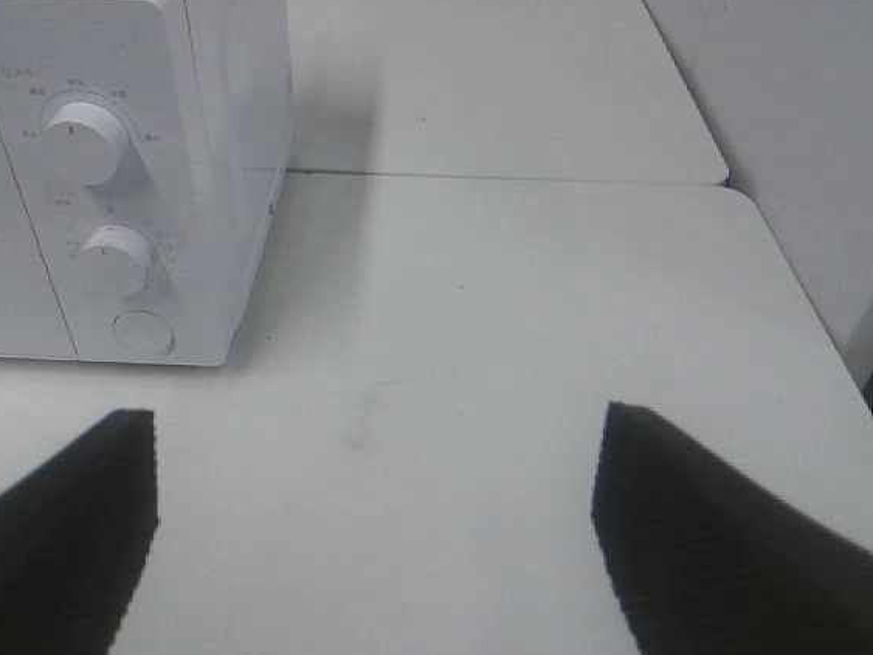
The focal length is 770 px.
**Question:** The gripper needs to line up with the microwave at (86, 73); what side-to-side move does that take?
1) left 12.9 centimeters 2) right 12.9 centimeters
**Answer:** 1

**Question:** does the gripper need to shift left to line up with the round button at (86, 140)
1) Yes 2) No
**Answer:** 1

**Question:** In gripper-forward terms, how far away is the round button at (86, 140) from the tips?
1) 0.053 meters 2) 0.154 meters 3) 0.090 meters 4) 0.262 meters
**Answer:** 4

